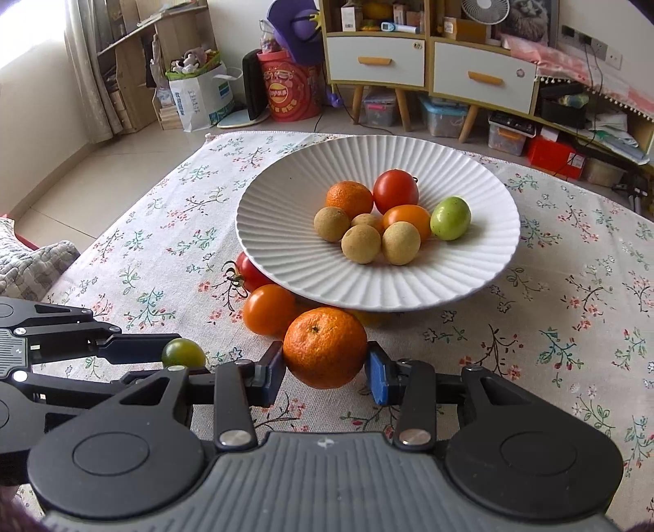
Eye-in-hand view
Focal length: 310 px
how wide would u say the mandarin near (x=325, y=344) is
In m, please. 0.036
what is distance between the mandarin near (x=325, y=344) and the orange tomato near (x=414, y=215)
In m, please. 0.124
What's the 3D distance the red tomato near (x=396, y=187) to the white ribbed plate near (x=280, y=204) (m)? 0.092
